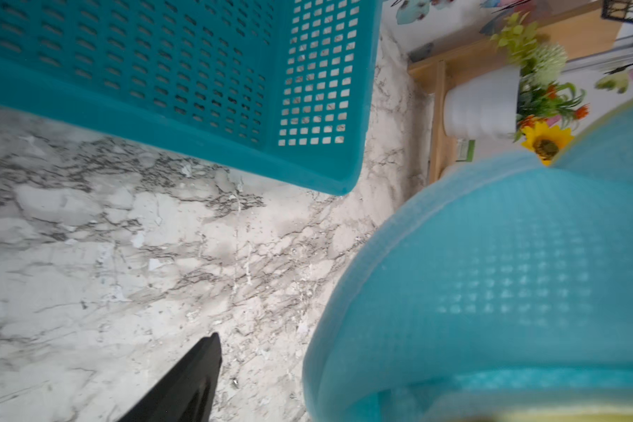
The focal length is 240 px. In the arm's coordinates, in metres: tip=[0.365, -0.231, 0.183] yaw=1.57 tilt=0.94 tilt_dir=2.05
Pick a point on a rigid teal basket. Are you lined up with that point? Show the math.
Rigid teal basket: pixel (238, 84)
Spot straight below the gripper: (153, 269)
Error right in the picture ≈ 0.079 m
Error up in the picture ≈ 0.161 m
Picture right, in the arm's axes = (cos(yaw), sin(yaw)) = (cos(1.57), sin(1.57)) = (0.001, 1.000)
Picture up, in the arm's axes = (-sin(yaw), cos(yaw)) = (-1.000, 0.001)
Move = error right * picture right + error up * picture up = 0.079 * (0.001, 1.000) + 0.161 * (-1.000, 0.001) = (-0.161, 0.079) m
Goal = tip + move = (0.365, -0.231) + (-0.161, 0.079) = (0.204, -0.152) m
Distance to move = sqrt((-0.161)^2 + 0.079^2) = 0.179 m
Lined up (within 0.02 m)? 0.179 >= 0.02, so no
